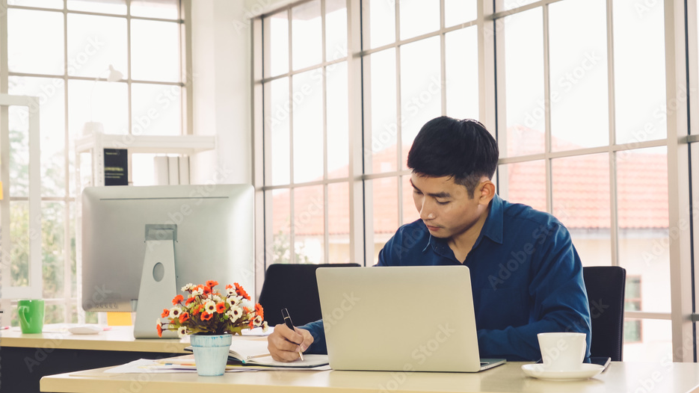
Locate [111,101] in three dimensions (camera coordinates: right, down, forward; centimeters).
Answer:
(-183, -72, 565)

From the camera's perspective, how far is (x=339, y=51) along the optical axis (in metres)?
5.13

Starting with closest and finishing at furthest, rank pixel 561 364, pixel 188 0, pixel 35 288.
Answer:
pixel 561 364 → pixel 35 288 → pixel 188 0

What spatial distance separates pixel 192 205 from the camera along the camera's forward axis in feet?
8.09

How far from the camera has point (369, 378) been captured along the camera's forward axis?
1459mm

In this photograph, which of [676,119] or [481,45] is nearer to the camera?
[676,119]

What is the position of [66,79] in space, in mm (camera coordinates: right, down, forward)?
(-2112, -875, 5521)

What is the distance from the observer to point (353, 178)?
491 cm

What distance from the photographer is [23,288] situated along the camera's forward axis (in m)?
4.11

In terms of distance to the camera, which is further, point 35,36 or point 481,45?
point 35,36

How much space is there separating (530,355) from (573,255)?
0.30 metres

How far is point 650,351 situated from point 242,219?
216 cm

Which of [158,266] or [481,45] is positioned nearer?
[158,266]

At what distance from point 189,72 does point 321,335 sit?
14.5 feet

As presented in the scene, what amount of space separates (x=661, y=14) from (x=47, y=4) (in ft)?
14.1

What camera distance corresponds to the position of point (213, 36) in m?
5.59

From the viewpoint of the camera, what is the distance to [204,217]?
8.04ft

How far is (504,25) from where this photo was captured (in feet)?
13.4

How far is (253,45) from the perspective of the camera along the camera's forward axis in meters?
5.77

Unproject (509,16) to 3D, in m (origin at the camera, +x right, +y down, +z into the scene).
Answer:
(0.88, -0.99, 4.06)

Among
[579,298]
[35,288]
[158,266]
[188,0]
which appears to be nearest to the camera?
[579,298]

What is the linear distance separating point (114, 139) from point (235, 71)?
1148 millimetres

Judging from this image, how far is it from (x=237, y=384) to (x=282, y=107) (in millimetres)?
4320
